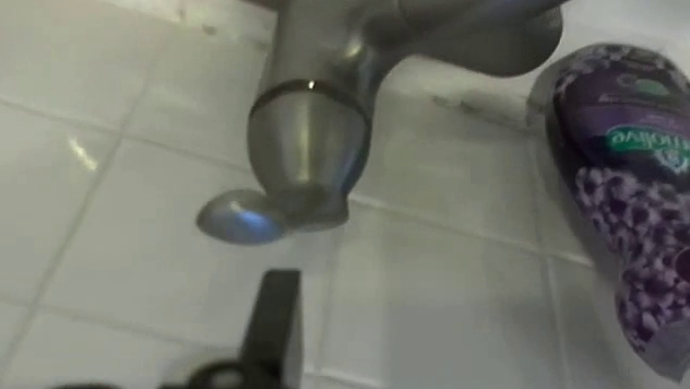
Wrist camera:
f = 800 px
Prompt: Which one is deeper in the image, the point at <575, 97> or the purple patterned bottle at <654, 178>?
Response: the point at <575, 97>

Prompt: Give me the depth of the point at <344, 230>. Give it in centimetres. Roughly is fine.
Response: 39cm

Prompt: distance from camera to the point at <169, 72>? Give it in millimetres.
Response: 439mm

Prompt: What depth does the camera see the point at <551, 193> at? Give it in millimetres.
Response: 458mm

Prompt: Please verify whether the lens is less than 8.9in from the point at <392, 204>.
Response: no

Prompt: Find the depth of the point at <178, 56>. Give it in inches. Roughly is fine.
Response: 18in

